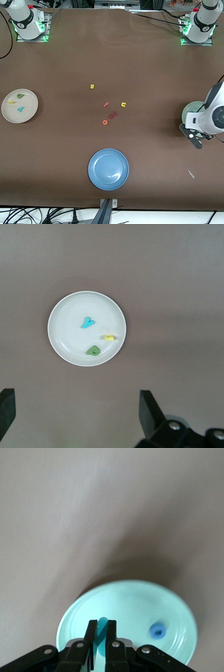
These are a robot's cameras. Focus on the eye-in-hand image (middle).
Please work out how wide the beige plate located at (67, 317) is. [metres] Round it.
0.20 metres.
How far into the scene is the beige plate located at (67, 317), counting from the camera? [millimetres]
546 millimetres.
